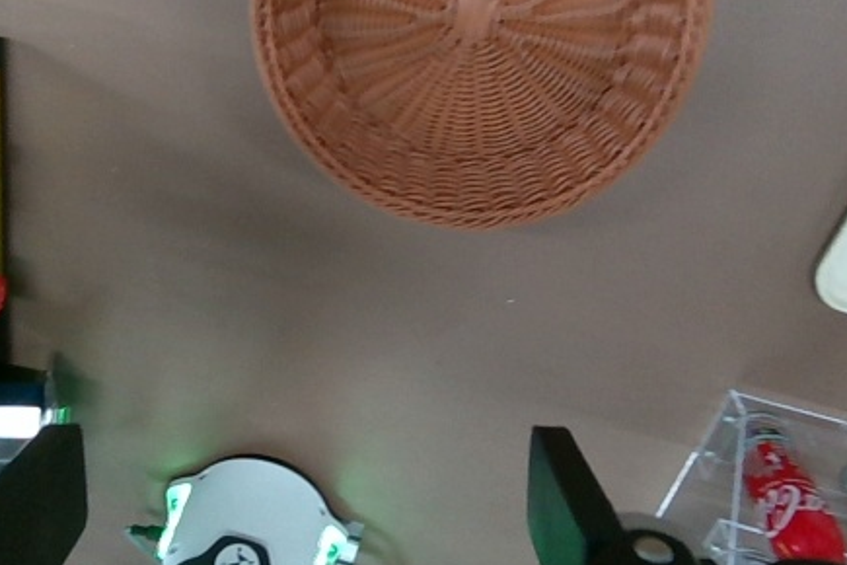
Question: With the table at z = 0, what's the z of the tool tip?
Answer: The tips are 16.9 inches up.

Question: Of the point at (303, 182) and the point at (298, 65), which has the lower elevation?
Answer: The point at (303, 182) is lower.

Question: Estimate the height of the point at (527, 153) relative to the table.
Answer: Its height is 0.7 inches.

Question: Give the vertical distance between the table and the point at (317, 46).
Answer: Its height is 0.8 inches.

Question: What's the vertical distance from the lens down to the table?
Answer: The camera is at 21.7 inches.

